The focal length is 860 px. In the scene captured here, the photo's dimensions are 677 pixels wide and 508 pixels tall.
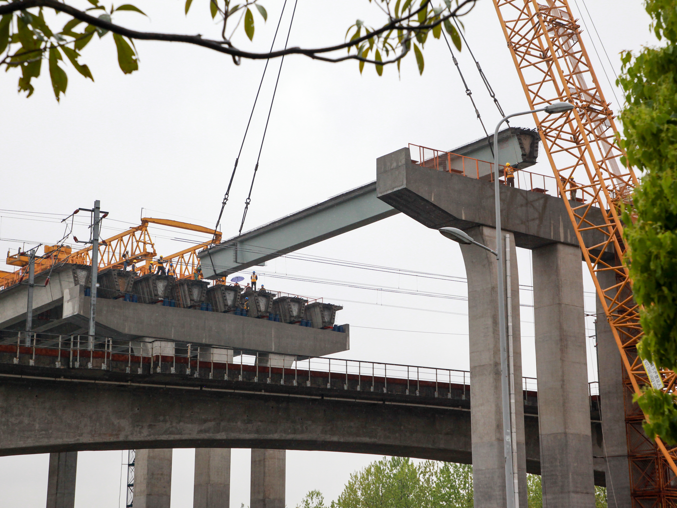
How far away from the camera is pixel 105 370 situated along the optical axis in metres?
35.6

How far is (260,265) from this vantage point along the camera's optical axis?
5629 cm

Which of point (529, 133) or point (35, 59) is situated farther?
point (529, 133)

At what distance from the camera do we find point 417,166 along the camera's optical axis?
116 ft

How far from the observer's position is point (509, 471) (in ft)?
72.1

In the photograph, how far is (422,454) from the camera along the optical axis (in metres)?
46.4

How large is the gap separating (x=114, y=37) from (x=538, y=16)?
133 feet

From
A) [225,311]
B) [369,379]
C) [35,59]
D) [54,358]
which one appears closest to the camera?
[35,59]

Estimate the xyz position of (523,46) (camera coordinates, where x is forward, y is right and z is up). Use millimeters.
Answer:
(43269, 9321, 10435)

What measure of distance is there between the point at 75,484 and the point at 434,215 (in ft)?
104

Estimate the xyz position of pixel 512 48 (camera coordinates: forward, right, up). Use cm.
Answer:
(4327, 873, 1032)

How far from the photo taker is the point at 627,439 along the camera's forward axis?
43704 mm

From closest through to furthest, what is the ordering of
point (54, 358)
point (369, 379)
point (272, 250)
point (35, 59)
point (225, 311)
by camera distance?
point (35, 59) → point (54, 358) → point (369, 379) → point (272, 250) → point (225, 311)

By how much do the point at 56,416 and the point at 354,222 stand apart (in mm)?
18741

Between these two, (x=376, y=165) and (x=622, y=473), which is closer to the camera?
(x=376, y=165)

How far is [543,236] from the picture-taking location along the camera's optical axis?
1557 inches

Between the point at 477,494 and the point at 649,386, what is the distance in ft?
36.9

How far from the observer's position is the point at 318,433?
138 feet

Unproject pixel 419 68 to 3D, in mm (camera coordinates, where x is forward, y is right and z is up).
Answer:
(5886, 555, 1266)

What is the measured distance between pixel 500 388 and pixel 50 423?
726 inches

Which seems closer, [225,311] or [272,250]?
[272,250]

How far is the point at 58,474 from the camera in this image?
54.5 m

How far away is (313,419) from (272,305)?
1063 inches
